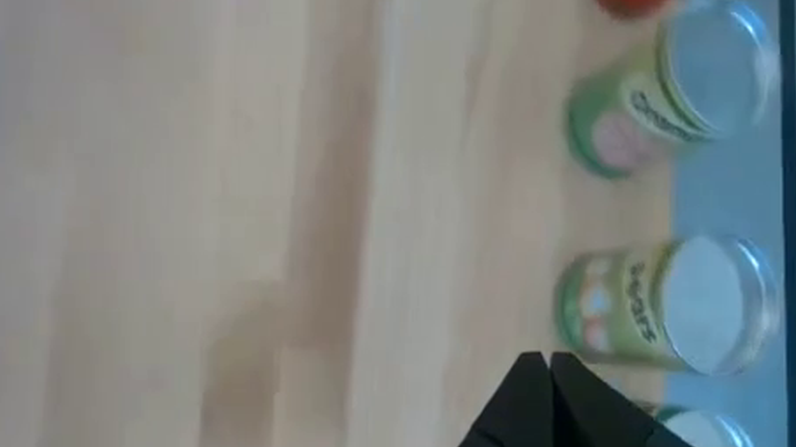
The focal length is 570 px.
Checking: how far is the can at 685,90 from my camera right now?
Around 26 cm.
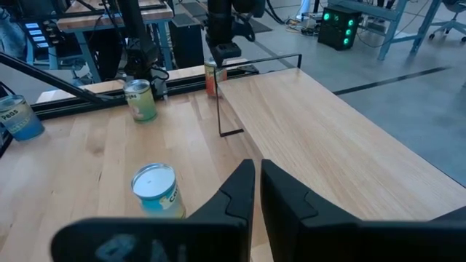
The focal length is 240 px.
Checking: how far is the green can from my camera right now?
Around 59 cm.
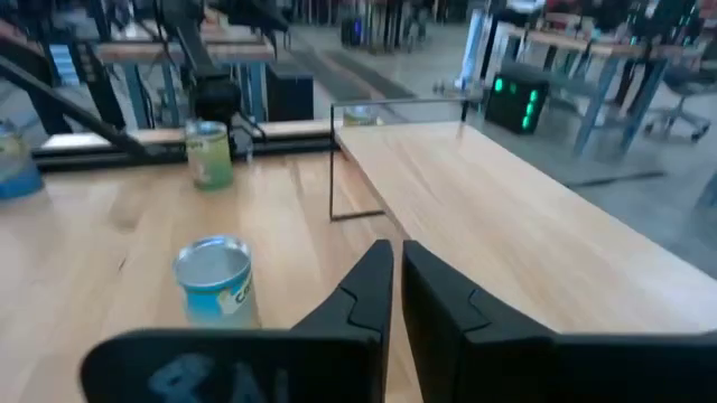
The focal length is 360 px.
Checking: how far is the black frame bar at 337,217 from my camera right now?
Around 57 cm.
